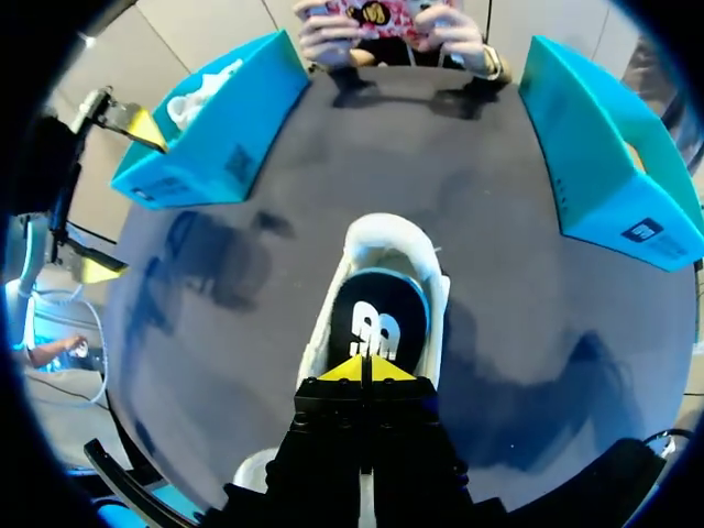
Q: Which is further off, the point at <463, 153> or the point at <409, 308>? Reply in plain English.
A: The more distant is the point at <463, 153>.
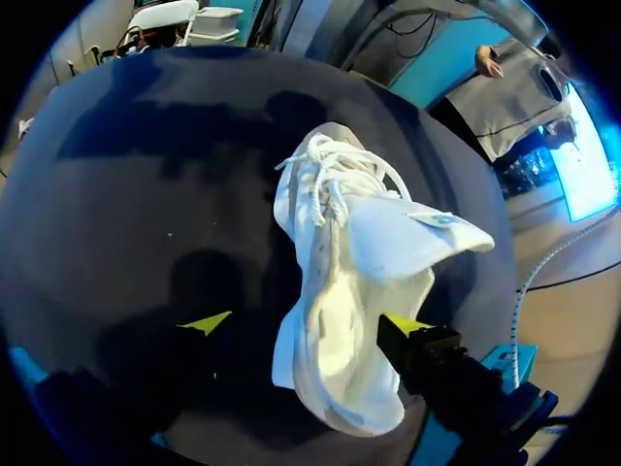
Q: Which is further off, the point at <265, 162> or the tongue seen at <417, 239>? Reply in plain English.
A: The more distant is the point at <265, 162>.
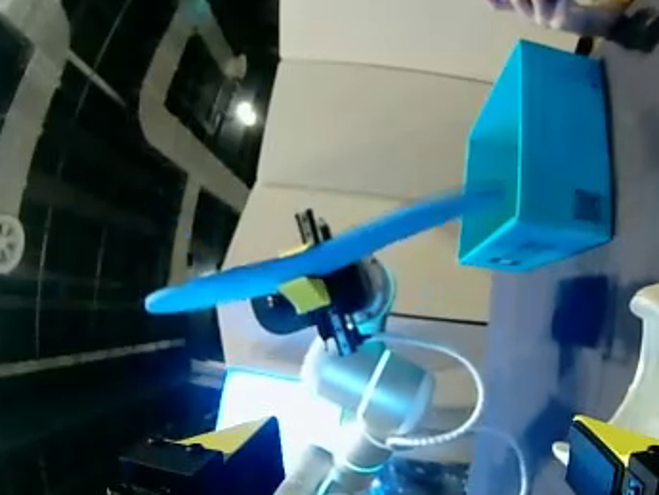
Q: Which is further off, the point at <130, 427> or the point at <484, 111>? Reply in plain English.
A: The more distant is the point at <130, 427>.
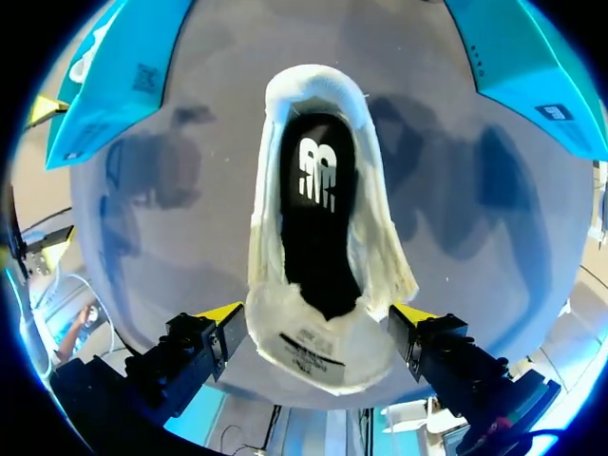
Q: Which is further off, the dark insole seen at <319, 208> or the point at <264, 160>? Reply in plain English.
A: The more distant is the dark insole seen at <319, 208>.
